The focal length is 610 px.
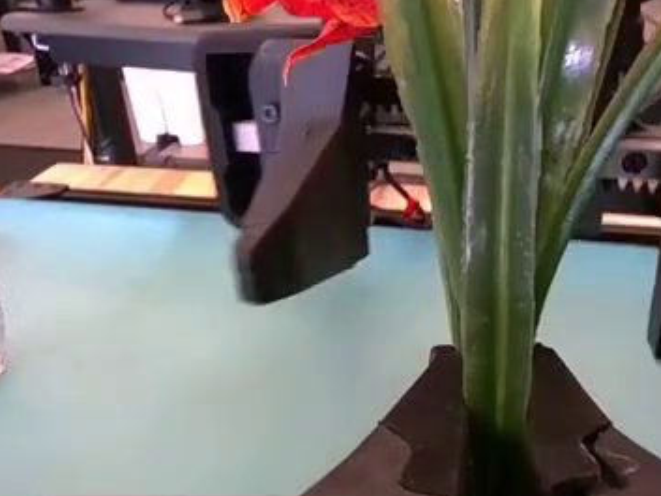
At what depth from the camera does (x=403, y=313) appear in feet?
1.728

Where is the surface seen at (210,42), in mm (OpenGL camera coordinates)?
(-33, 58, -179)

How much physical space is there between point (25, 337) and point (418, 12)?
513 millimetres

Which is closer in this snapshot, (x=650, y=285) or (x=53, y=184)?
(x=650, y=285)

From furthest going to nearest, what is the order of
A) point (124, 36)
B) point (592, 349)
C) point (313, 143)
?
point (124, 36) > point (592, 349) > point (313, 143)

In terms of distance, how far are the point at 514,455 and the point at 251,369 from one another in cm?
41.1

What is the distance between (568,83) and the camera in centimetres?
8.6

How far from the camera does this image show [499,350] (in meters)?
0.084

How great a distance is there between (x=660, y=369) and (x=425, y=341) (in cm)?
18.8

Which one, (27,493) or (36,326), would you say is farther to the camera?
(36,326)

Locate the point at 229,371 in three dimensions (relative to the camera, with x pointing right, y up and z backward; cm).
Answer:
(-7.5, -9.4, -47.4)

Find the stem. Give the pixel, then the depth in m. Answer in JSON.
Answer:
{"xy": [495, 262], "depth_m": 0.082}

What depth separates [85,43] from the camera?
96.5cm

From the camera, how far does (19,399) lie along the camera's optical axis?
46.0 centimetres

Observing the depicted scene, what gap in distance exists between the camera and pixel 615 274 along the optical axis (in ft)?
1.851

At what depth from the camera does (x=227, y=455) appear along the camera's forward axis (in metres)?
0.402

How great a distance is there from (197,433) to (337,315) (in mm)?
159

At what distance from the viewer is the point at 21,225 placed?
0.696 metres
